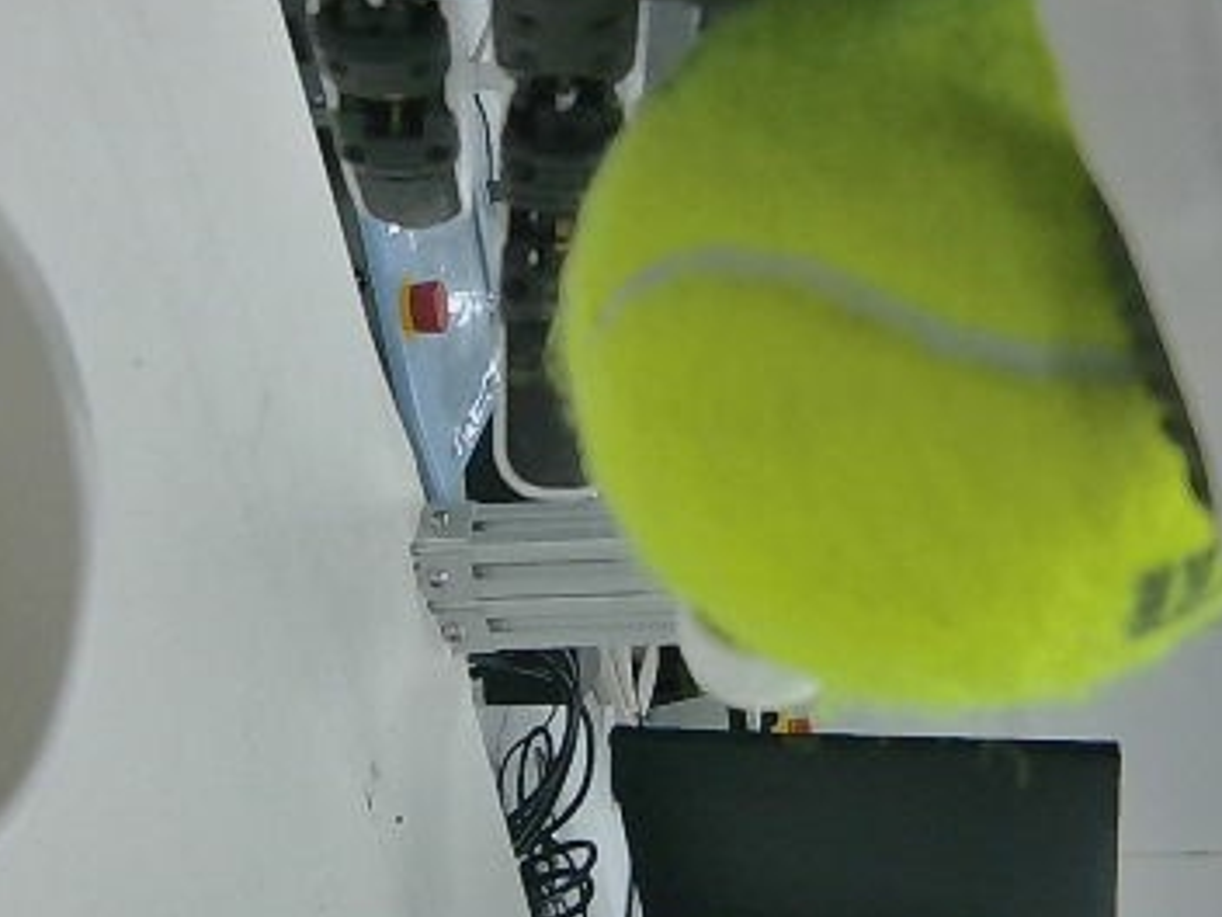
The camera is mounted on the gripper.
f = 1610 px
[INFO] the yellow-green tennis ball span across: 1.5 in
